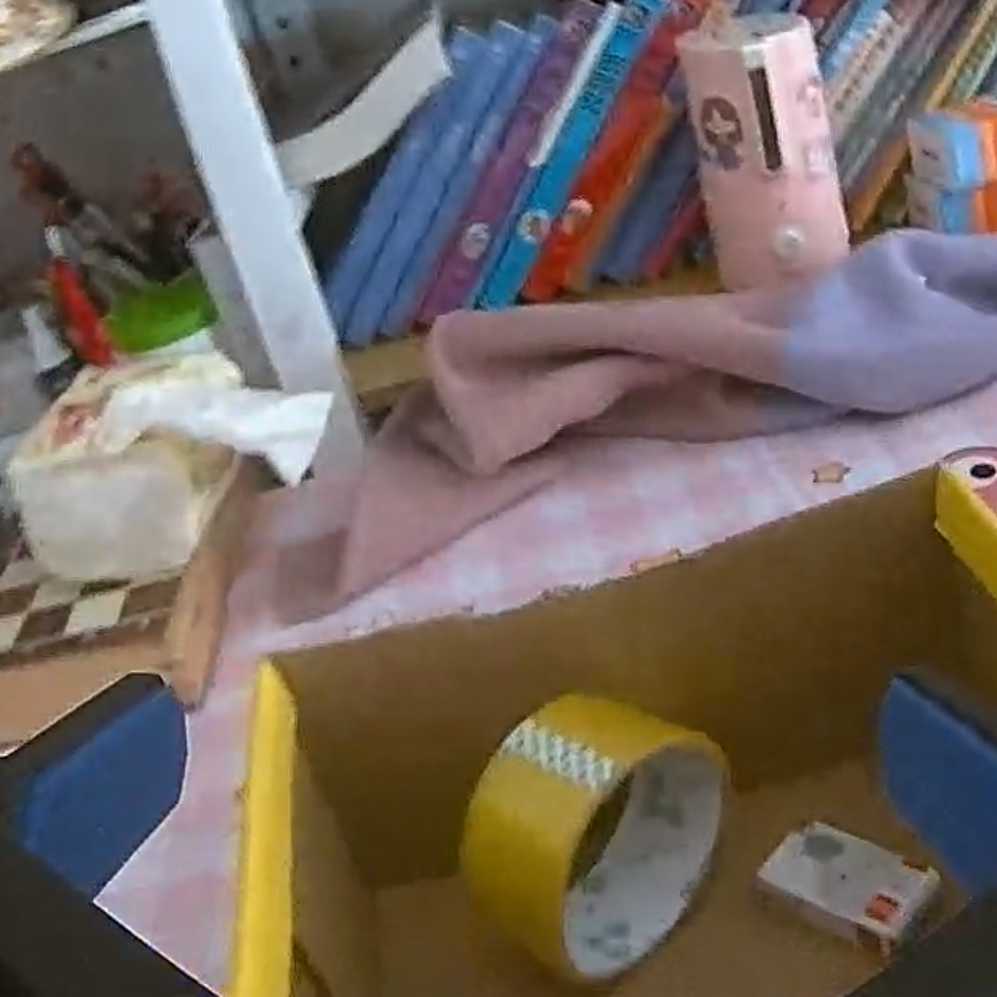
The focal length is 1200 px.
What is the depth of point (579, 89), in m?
0.744
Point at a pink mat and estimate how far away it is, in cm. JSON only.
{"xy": [631, 526], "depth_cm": 61.4}
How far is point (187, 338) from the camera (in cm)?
78.1
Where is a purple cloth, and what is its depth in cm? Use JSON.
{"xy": [791, 333], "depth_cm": 62.3}
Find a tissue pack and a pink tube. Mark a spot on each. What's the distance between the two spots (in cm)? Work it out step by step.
Tissue pack: at (132, 470), depth: about 55.3 cm
Pink tube: at (767, 156), depth: about 67.3 cm
Difference in the image plane: about 37.0 cm
Depth difference = 67.3 - 55.3 = 12.0 cm
Distance = sqrt(difference in the image plane^2 + depth difference^2) = sqrt(37.0^2 + 12.0^2) = 38.9 cm
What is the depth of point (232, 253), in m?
0.681
